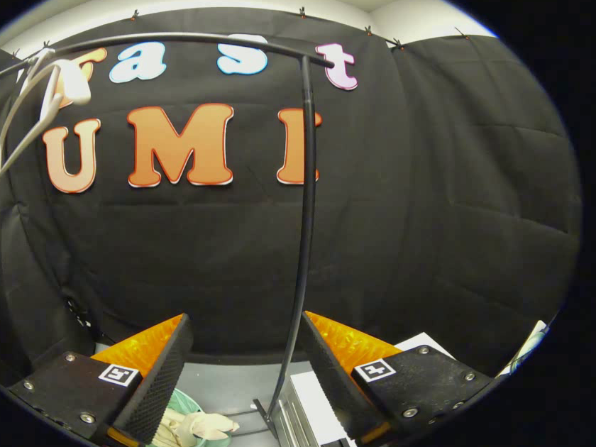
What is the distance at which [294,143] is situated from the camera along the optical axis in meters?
0.77

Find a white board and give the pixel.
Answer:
[313,400]

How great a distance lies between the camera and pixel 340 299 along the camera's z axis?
1.06 metres

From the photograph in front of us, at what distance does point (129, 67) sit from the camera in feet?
1.52

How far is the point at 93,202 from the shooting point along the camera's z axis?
1.853 ft

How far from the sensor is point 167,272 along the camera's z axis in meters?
0.74

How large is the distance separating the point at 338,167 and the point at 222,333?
979 millimetres

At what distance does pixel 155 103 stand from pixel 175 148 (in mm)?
216

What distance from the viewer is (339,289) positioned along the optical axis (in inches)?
40.76

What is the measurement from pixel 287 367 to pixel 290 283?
48.3cm

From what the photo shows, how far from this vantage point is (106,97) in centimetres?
46.9

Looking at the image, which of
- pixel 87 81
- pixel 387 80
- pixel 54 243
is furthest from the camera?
pixel 387 80

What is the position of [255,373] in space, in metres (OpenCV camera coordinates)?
(-0.181, 1.010, 1.061)

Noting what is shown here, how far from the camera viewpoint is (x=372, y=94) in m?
0.87

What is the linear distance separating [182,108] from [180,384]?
1580 millimetres

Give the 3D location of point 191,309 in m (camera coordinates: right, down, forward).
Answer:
(-0.430, 0.425, 0.826)

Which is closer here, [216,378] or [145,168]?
[145,168]

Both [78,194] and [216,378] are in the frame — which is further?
[216,378]
